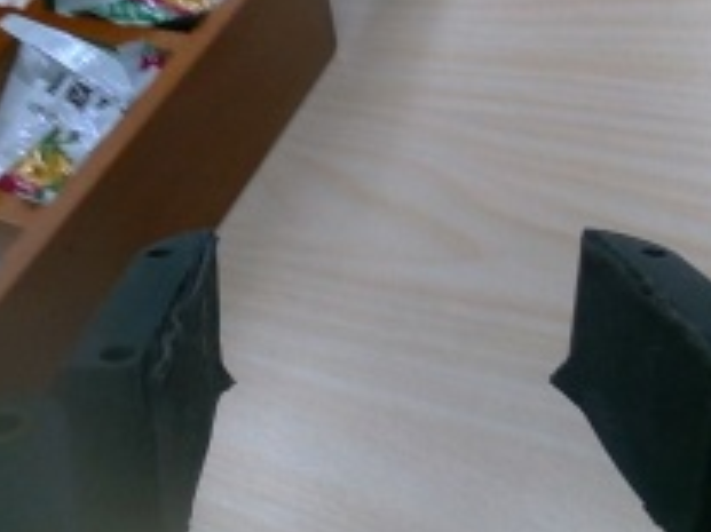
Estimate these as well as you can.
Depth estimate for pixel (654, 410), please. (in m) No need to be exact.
0.08 m or so.
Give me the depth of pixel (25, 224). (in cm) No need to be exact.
16 cm from the camera.
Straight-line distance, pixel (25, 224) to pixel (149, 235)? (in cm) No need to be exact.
I get 4 cm.
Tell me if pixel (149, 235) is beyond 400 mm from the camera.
no
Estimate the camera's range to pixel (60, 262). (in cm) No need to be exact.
The depth is 17 cm.
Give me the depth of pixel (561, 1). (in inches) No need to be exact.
About 11 in.
